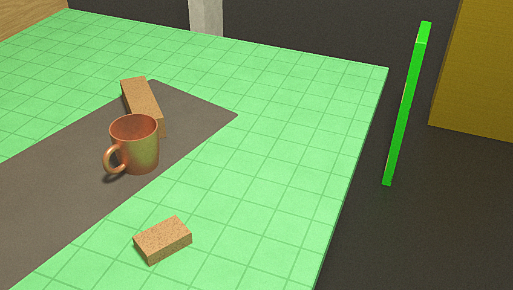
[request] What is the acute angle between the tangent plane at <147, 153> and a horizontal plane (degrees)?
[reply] Approximately 85 degrees
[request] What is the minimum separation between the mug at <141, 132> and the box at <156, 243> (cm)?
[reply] Approximately 12.2 cm
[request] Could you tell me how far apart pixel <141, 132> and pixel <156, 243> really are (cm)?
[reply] Approximately 23.1 cm
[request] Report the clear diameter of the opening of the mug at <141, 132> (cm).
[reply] Approximately 7.1 cm
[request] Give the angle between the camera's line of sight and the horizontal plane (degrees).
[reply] Approximately 38 degrees
